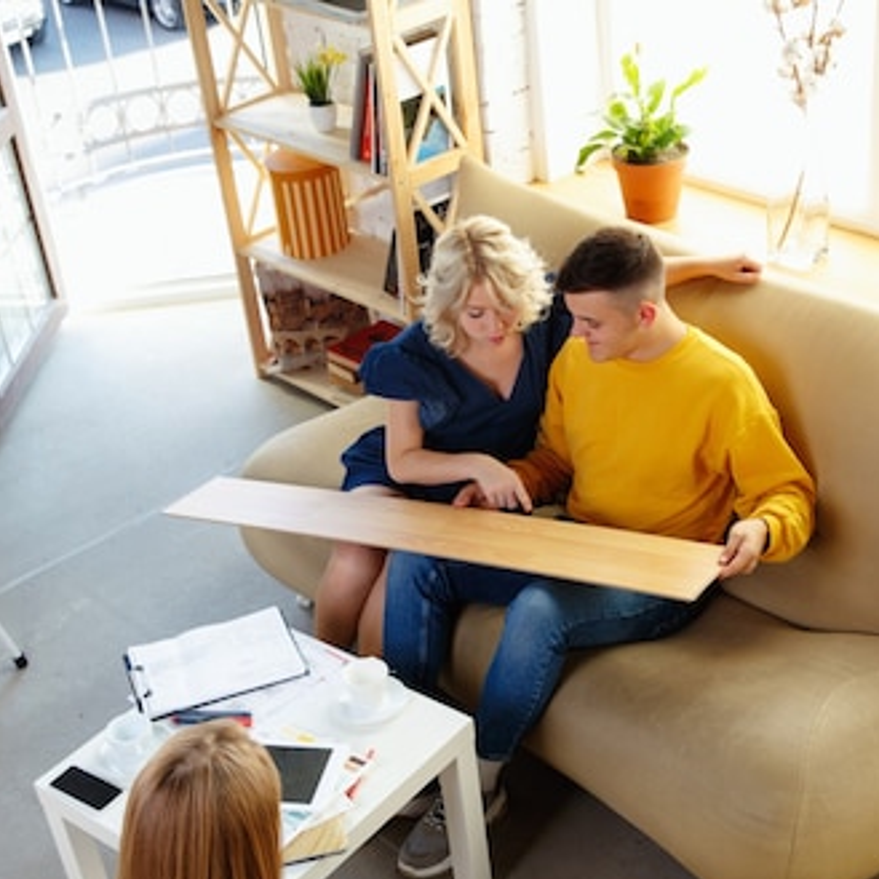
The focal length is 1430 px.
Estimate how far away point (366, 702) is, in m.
2.307
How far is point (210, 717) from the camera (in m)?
2.330
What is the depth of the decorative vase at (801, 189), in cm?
304.1
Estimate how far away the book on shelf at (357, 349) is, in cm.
406.8
